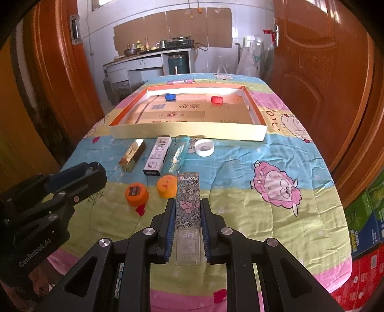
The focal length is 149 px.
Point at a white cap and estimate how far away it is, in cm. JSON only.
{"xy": [204, 147], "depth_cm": 23.3}
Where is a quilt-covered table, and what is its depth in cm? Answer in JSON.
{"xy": [240, 153], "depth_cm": 22.1}
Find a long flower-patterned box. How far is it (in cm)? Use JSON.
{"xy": [188, 199], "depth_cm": 11.7}
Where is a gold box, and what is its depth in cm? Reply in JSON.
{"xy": [133, 156], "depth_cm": 22.1}
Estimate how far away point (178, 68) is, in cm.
155.0
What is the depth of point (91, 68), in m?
1.872
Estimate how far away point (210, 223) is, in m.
0.088
